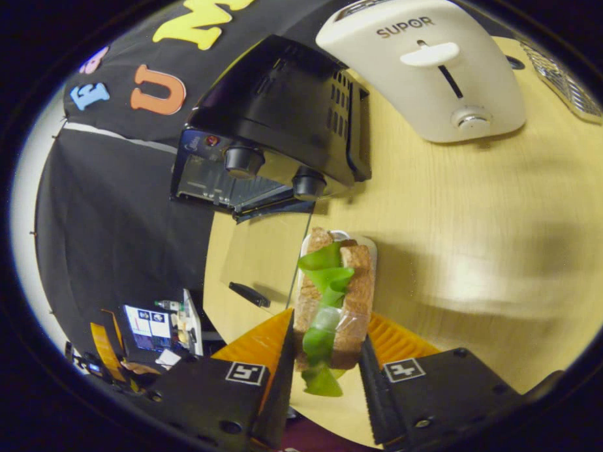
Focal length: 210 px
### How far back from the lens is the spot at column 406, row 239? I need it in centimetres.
17.8 cm.

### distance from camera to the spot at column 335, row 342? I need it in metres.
0.093 m.

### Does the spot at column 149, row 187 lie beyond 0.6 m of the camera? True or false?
True.

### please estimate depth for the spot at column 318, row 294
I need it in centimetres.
10.9 cm.

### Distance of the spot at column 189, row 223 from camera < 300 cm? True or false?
True.

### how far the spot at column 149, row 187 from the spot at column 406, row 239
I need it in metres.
1.283 m.

